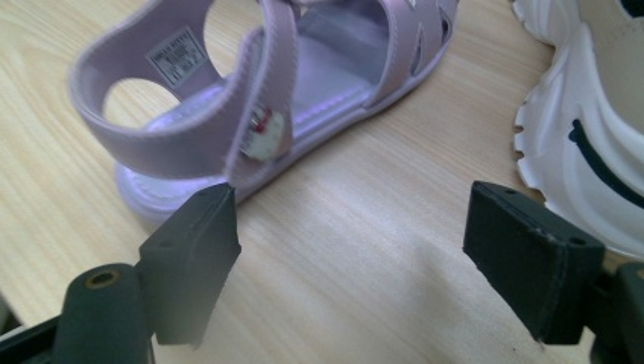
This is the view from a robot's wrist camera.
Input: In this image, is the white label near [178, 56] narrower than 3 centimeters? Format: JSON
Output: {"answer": true}
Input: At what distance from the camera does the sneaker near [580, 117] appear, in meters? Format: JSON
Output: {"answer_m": 0.112}
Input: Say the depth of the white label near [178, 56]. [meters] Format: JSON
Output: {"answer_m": 0.130}
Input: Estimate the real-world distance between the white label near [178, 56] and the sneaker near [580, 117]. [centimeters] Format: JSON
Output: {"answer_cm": 14.9}
